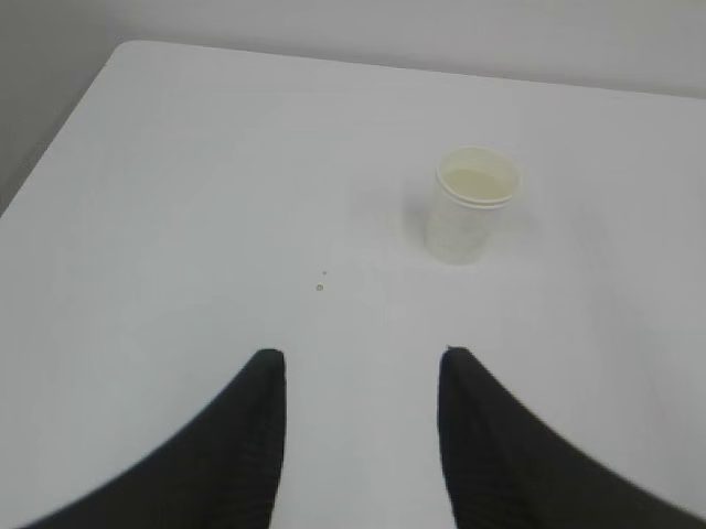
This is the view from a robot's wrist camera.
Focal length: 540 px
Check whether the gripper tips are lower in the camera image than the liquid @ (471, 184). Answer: yes
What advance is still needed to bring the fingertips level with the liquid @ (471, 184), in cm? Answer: 36.7 centimetres
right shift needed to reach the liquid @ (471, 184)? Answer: yes
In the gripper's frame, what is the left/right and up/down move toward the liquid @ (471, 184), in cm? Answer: right: 10.0 centimetres / down: 4.8 centimetres
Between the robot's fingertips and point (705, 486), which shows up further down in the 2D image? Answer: point (705, 486)
